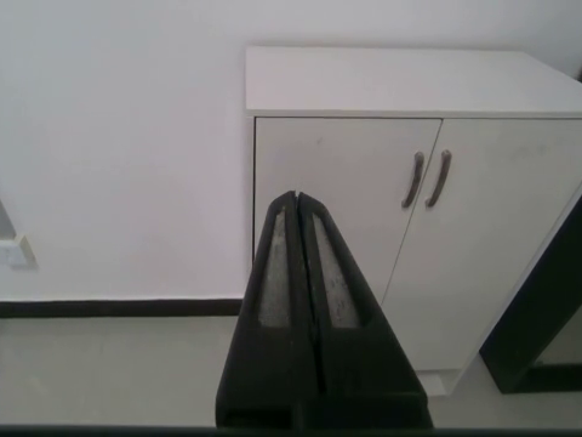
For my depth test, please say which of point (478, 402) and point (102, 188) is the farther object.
point (478, 402)
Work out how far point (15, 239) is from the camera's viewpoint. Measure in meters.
0.98 m
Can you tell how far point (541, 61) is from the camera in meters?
0.85 m
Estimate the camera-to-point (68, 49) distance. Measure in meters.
0.73 m
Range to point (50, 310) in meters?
1.16 m
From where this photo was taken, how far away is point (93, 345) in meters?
1.13 m
